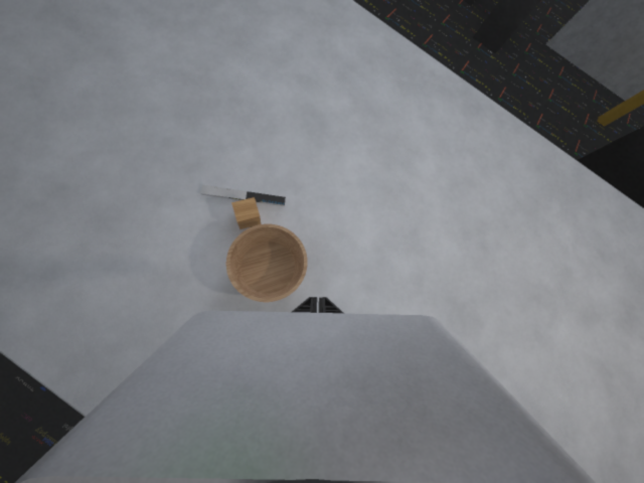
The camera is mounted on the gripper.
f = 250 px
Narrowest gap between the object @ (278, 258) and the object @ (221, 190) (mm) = 40
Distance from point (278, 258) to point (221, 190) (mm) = 98
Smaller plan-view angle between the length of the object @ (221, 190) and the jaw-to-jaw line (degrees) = 3
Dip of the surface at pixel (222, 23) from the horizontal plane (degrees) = 0
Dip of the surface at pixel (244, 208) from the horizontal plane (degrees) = 0
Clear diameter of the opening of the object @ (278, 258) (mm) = 69
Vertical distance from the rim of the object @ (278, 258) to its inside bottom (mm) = 29
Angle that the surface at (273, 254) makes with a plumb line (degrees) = 90
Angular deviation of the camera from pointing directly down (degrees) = 20
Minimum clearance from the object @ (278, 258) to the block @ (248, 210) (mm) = 12
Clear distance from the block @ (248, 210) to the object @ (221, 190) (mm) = 5
